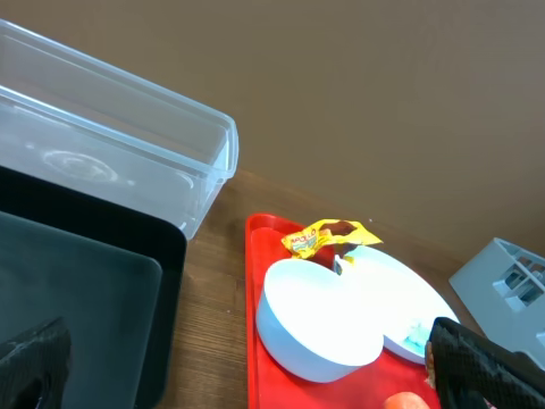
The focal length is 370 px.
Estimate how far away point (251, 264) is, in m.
0.407
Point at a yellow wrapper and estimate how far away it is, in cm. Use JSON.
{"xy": [328, 232], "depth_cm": 43.6}
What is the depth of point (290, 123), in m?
0.596
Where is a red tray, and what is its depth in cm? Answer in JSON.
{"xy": [392, 375], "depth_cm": 36.1}
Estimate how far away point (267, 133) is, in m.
0.603
